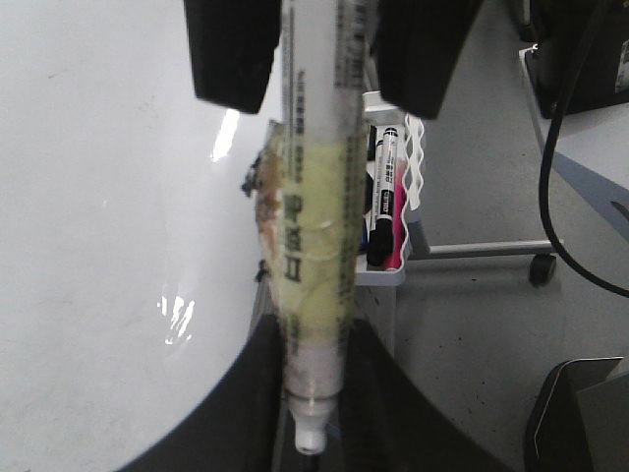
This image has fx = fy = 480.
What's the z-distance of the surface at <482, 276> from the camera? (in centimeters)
122.5 centimeters
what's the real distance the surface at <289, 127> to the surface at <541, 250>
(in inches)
48.2 inches
